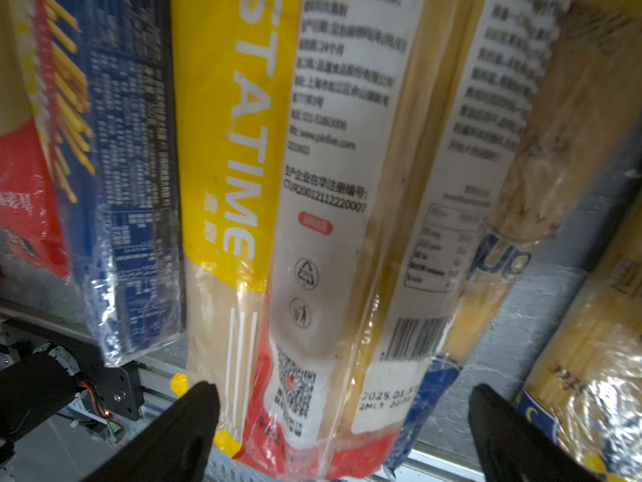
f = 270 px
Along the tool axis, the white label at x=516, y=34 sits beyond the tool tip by 3 centimetres.
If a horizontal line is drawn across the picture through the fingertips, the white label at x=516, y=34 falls above it.
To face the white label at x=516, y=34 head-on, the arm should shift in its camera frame up.
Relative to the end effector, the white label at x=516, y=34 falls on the right.
